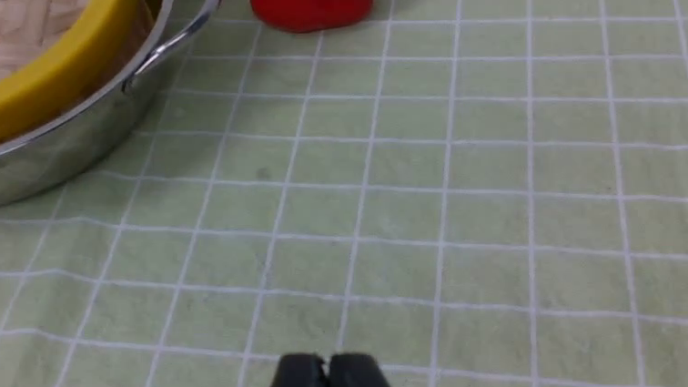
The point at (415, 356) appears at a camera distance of 418 millimetres.
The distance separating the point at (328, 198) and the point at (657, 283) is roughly 185 millimetres.
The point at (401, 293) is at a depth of 443 millimetres.
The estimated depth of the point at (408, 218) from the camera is 476 millimetres.
